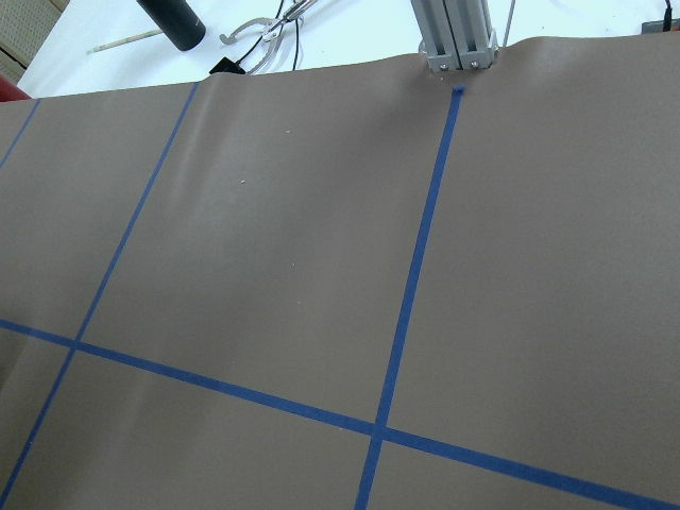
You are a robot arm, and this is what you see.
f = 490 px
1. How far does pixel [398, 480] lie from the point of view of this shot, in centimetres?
37.8 cm, roughly.
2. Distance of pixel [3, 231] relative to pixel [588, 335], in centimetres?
Straight line: 82.8 cm.
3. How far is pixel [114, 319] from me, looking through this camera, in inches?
Estimated at 22.9 in.
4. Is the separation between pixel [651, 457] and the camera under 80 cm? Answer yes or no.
Yes.
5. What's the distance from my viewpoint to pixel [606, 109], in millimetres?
Pixel [606, 109] sits about 439 mm away.
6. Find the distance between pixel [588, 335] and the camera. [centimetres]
Somewhere near 36.7 cm.
